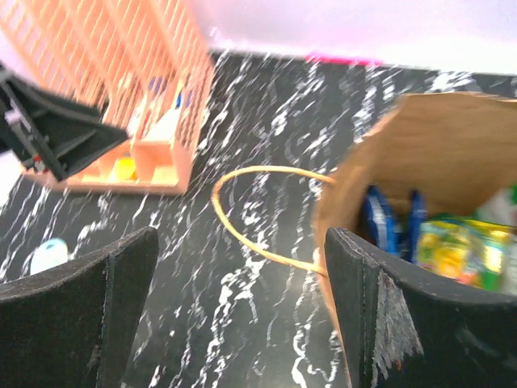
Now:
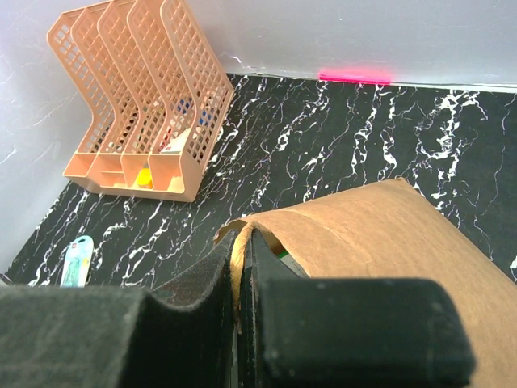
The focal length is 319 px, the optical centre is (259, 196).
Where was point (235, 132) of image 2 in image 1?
[223, 114]
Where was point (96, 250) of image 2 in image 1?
[72, 256]
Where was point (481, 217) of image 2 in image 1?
hidden
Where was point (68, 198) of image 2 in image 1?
[21, 198]
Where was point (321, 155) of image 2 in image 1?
[321, 138]
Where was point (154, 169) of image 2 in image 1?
[139, 157]
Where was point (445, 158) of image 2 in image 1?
hidden
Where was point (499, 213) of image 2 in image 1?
hidden
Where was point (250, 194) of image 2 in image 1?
[250, 182]
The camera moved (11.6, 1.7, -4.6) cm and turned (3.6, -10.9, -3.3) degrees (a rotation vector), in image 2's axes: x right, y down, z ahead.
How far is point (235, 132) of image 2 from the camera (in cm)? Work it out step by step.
Same point in image 1: (223, 114)
Lens distortion: small
Without the rotation = (223, 114) rotated by (-3.6, 10.9, 3.3) degrees = (288, 135)
Parallax in x = 288 − 235 = 53 px
Pixels from centre = 288 − 259 = 29 px
Depth = (focal length × move right − pixels from centre × move ahead) ÷ parallax = (319 × 11.6 − 29 × (-4.6)) ÷ 53 = (3700.4 − (-133.4)) ÷ 53 = 3833.8 ÷ 53 = 72.3 cm
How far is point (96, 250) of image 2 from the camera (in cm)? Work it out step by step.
Same point in image 1: (72, 256)
Lens distortion: small
Without the rotation = (72, 256) rotated by (-3.6, 10.9, 3.3) degrees = (141, 262)
Parallax in x = 141 − 96 = 45 px
Pixels from centre = 141 − 259 = -118 px
Depth = (focal length × move right − pixels from centre × move ahead) ÷ parallax = (319 × 11.6 − (-118) × (-4.6)) ÷ 45 = (3700.4 − 542.8) ÷ 45 = 3157.6 ÷ 45 = 70.2 cm
